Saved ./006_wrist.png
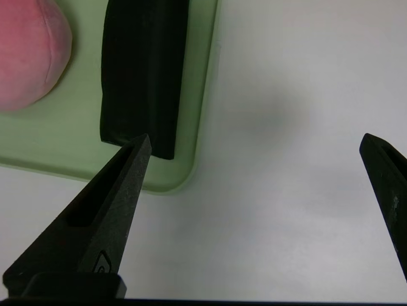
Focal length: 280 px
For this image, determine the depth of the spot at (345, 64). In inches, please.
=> approx. 8.8 inches
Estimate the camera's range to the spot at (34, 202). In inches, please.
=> approx. 11.4 inches
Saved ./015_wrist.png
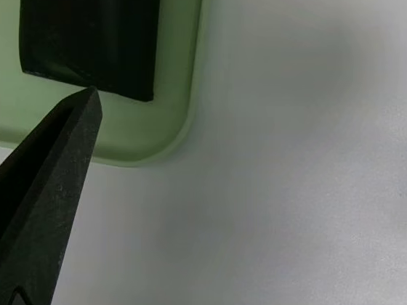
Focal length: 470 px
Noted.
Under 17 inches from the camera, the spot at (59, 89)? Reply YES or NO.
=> YES
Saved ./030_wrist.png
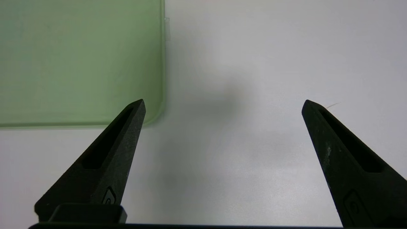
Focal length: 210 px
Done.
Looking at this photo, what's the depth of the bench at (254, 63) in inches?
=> approx. 9.9 inches
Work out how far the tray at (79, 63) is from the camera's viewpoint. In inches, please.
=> approx. 10.9 inches
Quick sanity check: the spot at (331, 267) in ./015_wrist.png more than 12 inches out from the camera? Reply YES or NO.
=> NO
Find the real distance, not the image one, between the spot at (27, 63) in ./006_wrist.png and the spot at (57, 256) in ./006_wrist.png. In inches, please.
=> approx. 8.0 inches
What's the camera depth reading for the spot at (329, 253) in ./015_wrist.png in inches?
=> approx. 9.1 inches
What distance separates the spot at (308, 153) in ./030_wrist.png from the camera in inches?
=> approx. 9.6 inches
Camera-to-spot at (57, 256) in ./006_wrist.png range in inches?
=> approx. 2.6 inches
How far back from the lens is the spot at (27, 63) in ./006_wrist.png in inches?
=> approx. 8.6 inches
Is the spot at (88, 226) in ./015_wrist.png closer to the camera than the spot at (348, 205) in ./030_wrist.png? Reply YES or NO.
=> NO
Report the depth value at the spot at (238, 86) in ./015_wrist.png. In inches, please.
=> approx. 9.1 inches
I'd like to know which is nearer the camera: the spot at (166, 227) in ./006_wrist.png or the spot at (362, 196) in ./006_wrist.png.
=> the spot at (362, 196) in ./006_wrist.png
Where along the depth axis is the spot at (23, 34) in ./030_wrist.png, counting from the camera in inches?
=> approx. 11.3 inches
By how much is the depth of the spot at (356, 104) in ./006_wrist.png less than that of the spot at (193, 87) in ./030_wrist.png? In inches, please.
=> 1.5 inches
